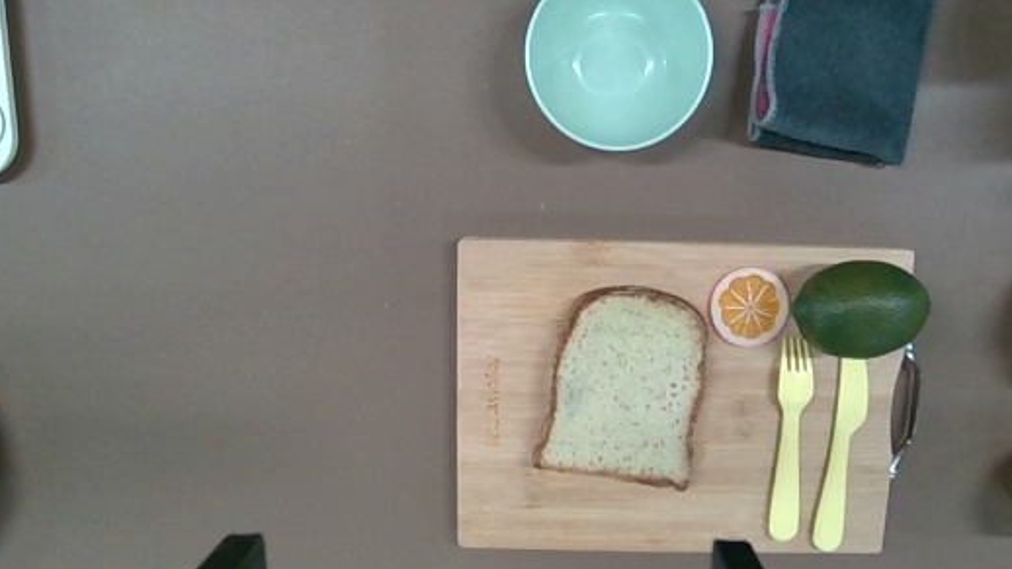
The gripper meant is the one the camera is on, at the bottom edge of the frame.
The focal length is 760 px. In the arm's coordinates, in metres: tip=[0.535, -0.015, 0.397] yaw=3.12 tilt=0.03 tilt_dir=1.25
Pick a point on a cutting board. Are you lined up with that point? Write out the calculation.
Cutting board: pixel (522, 288)
Where the gripper would land: (529, 289)
Error right in the picture ~ -0.005 m
Error up in the picture ~ 0.001 m
Picture right, in the arm's axes = (cos(yaw), sin(yaw)) = (cos(3.12), sin(3.12)) = (-1.000, 0.022)
Picture up, in the arm's axes = (-sin(yaw), cos(yaw)) = (-0.022, -1.000)
Move = error right * picture right + error up * picture up = -0.005 * (-1.000, 0.022) + 0.001 * (-0.022, -1.000) = (0.005, -0.001) m
Target = tip + move = (0.535, -0.015) + (0.005, -0.001) = (0.540, -0.016) m
Distance to move = sqrt(0.005**2 + (-0.001)**2) = 0.005 m
Lined up (within 0.02 m)? 0.005 < 0.02, so yes
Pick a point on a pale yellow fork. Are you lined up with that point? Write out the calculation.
Pale yellow fork: pixel (796, 388)
Where the gripper would land: (529, 289)
Error right in the picture ~ 0.192 m
Error up in the picture ~ -0.075 m
Picture right, in the arm's axes = (cos(yaw), sin(yaw)) = (cos(3.12), sin(3.12)) = (-1.000, 0.022)
Picture up, in the arm's axes = (-sin(yaw), cos(yaw)) = (-0.022, -1.000)
Move = error right * picture right + error up * picture up = 0.192 * (-1.000, 0.022) + (-0.075) * (-0.022, -1.000) = (-0.190, 0.079) m
Target = tip + move = (0.535, -0.015) + (-0.190, 0.079) = (0.345, 0.064) m
Distance to move = sqrt((-0.190)**2 + 0.079**2) = 0.206 m
Lined up (within 0.02 m)? 0.206 >= 0.02, so no
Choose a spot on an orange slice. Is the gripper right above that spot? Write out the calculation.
Orange slice: pixel (751, 298)
Where the gripper would land: (529, 289)
Error right in the picture ~ 0.158 m
Error up in the picture ~ -0.009 m
Picture right, in the arm's axes = (cos(yaw), sin(yaw)) = (cos(3.12), sin(3.12)) = (-1.000, 0.022)
Picture up, in the arm's axes = (-sin(yaw), cos(yaw)) = (-0.022, -1.000)
Move = error right * picture right + error up * picture up = 0.158 * (-1.000, 0.022) + (-0.009) * (-0.022, -1.000) = (-0.158, 0.012) m
Target = tip + move = (0.535, -0.015) + (-0.158, 0.012) = (0.377, -0.003) m
Distance to move = sqrt((-0.158)**2 + 0.012**2) = 0.158 m
Lined up (within 0.02 m)? 0.158 >= 0.02, so no
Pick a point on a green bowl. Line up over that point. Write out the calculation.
Green bowl: pixel (616, 45)
Where the gripper would land: (529, 289)
Error right in the picture ~ 0.062 m
Error up in the picture ~ 0.168 m
Picture right, in the arm's axes = (cos(yaw), sin(yaw)) = (cos(3.12), sin(3.12)) = (-1.000, 0.022)
Picture up, in the arm's axes = (-sin(yaw), cos(yaw)) = (-0.022, -1.000)
Move = error right * picture right + error up * picture up = 0.062 * (-1.000, 0.022) + 0.168 * (-0.022, -1.000) = (-0.066, -0.167) m
Target = tip + move = (0.535, -0.015) + (-0.066, -0.167) = (0.469, -0.182) m
Distance to move = sqrt((-0.066)**2 + (-0.167)**2) = 0.180 m
Lined up before moving (within 0.02 m)? 0.180 >= 0.02, so no
